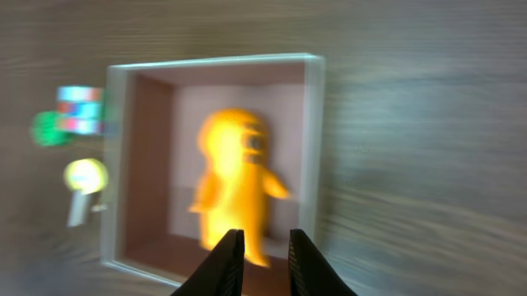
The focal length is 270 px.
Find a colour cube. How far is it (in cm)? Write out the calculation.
Position in the image: (81, 102)
Opposite edges: (80, 86), (80, 134)
Apparent size = 134 − 86 = 48 px
True size ≈ 5.7 cm
Depth = focal length × true size / apparent size = 270 × 5.7 / 48 = 32.1 cm
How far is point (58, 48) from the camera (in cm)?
41.7
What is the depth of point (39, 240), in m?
0.432
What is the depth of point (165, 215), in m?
0.330
